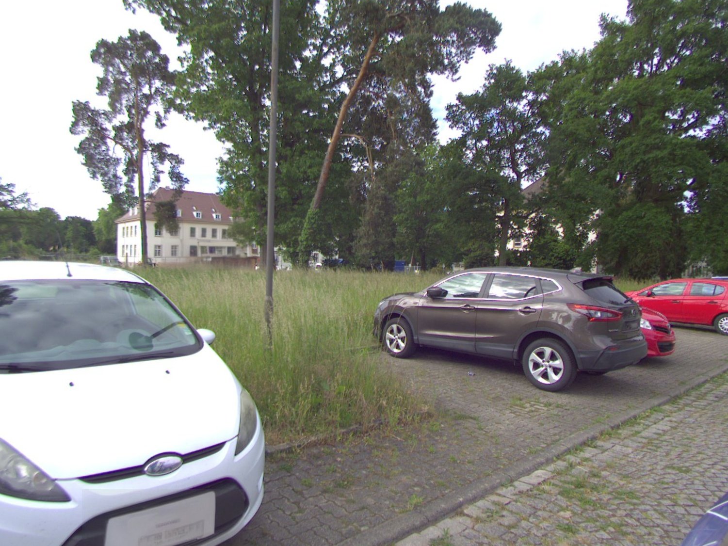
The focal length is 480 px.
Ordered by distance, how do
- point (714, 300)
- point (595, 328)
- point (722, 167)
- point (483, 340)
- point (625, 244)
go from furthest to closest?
point (625, 244) → point (722, 167) → point (714, 300) → point (483, 340) → point (595, 328)

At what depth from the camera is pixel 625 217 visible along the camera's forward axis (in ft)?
135

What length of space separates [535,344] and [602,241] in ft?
135

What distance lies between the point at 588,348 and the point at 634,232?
129ft

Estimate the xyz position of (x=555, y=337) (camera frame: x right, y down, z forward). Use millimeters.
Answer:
(2502, 812, 6491)

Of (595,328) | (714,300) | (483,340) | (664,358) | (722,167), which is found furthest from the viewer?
(722,167)

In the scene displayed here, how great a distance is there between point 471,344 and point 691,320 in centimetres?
1056

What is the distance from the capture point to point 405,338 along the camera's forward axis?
837 cm

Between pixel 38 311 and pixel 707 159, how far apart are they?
1810 inches

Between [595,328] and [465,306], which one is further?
[465,306]

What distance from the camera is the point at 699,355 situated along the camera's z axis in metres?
9.59

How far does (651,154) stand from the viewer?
3884 centimetres

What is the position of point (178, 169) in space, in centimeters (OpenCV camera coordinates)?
(-1726, -923, 4378)

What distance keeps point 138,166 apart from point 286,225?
18681 mm

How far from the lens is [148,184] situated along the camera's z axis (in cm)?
4369

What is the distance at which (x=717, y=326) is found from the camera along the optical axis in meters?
15.1

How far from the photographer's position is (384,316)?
28.3 feet

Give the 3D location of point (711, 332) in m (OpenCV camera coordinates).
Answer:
(9.29, 1.53, 13.50)

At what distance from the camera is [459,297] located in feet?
24.7

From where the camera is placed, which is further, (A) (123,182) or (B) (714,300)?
(A) (123,182)

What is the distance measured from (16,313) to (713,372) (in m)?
9.42

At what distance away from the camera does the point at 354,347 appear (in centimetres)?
843

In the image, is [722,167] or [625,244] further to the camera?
[625,244]
